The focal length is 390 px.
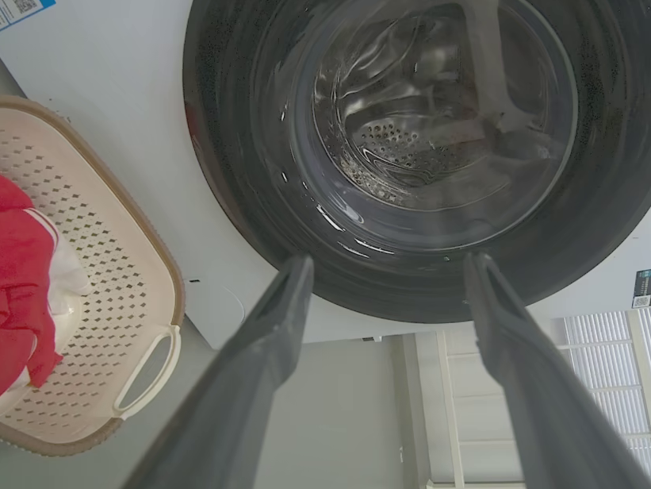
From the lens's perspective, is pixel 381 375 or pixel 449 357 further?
pixel 449 357

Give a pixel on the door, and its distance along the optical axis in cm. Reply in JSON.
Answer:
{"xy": [629, 125], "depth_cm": 31.7}

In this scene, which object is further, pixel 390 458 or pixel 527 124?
pixel 390 458

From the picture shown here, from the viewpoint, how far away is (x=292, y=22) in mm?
369

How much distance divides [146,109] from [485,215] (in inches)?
16.33

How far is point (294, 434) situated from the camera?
0.948 meters

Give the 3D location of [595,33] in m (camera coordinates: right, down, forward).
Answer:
(0.231, -0.184, 0.295)

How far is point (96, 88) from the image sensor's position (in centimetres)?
47.9

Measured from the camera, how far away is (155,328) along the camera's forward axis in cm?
50.8

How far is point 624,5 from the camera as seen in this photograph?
0.890 ft

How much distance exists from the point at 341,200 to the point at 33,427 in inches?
15.51

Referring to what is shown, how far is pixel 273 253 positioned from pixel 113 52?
275mm

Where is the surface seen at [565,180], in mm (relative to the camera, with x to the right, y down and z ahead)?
(256, -69, 379)

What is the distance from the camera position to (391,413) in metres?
1.579

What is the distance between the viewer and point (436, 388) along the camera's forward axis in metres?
1.902

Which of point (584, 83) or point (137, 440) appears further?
point (137, 440)

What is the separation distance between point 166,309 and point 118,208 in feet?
0.432

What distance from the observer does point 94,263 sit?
529 millimetres
